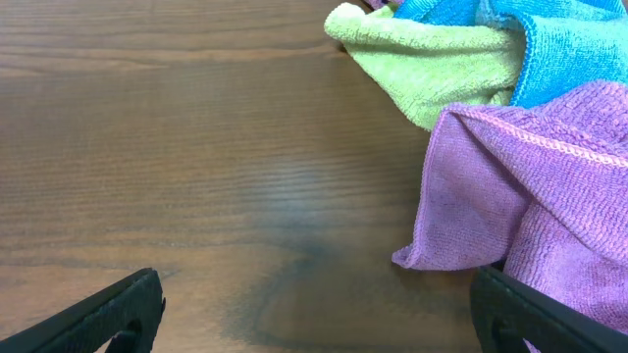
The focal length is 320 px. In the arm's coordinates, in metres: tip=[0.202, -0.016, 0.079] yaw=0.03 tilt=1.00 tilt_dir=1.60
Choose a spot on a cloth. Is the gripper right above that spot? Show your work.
Cloth: at (437, 65)
Where the gripper would land: (311, 331)
Error right in the image: about 0.087 m
Error up in the image: about 0.160 m
Image right, in the arm's axes = (cos(yaw), sin(yaw)) = (cos(0.03), sin(0.03)) = (1.000, 0.030)
Image up, in the arm's axes = (-sin(yaw), cos(yaw)) = (-0.030, 1.000)
Move = error right * image right + error up * image up = 0.087 * (1.000, 0.030) + 0.160 * (-0.030, 1.000) = (0.082, 0.163) m
Goal = tip + move = (0.202, -0.016) + (0.082, 0.163) = (0.284, 0.147) m
Length of the move = sqrt(0.082^2 + 0.163^2) = 0.182 m
Lined up (within 0.02 m)? 0.182 >= 0.02, so no
